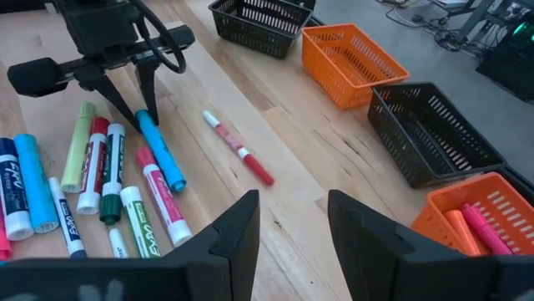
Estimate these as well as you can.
I want to point straight at the pink marker seen at x=178, y=231. In my camera view, up or down?
Down.
Where is the pink marker seen at x=178, y=231 left-right relative to the gripper fingers, and how far? (Unit: cm)
Left by 9.3 cm.
tcp to the small orange bin seen at x=347, y=63 along the approach axis, how far
(Unit: cm)
42.2 cm.
Euclidean distance, fingertips → the blue marker seen at x=173, y=175? (Unit: cm)
20.8 cm.
Quick check: fingertips to the pink marker seen at x=178, y=231, along the approach axis, how far? (Unit: cm)
11.2 cm.
The gripper needs to line up with the small orange bin seen at x=347, y=63; what side-to-side move does that take? (Unit: cm)
Right by 13.3 cm.
